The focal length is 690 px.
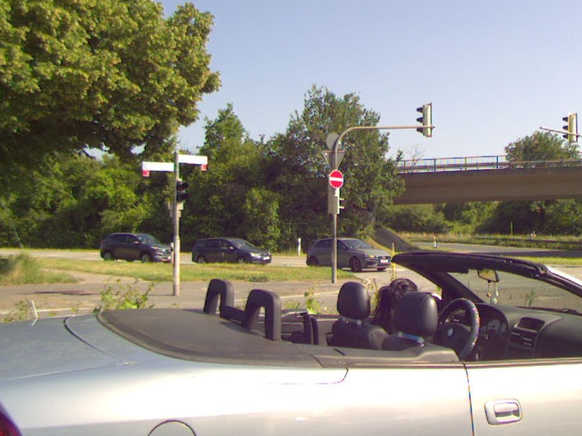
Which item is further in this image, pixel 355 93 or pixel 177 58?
pixel 355 93

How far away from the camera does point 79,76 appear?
59.5 ft

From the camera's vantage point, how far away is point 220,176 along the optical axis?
165 feet

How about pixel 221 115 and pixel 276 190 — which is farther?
pixel 221 115

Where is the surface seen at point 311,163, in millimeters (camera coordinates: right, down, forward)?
(1505, -3681, 47925)

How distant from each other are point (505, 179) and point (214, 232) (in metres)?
24.4

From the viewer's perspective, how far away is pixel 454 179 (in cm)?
5719

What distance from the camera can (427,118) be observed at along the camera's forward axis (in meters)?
25.4

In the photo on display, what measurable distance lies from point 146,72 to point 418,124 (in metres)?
10.4

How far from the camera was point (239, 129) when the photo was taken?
54970 millimetres

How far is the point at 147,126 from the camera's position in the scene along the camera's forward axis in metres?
23.9

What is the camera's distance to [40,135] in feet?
72.9

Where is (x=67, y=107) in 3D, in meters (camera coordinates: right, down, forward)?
(-6.00, -2.91, 19.27)

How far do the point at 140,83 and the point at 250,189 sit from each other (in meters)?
28.1

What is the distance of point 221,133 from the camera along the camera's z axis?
54.5 metres

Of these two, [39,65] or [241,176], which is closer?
[39,65]

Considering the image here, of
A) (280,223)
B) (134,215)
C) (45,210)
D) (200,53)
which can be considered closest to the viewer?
(200,53)

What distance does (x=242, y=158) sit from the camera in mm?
49879

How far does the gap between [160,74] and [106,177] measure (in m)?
37.2

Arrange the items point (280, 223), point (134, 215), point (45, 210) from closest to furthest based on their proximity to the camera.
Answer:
1. point (280, 223)
2. point (134, 215)
3. point (45, 210)

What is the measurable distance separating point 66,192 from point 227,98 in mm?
15584

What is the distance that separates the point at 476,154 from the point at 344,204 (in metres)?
11.2

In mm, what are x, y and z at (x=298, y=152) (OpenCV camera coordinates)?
(640, -4898, 53121)
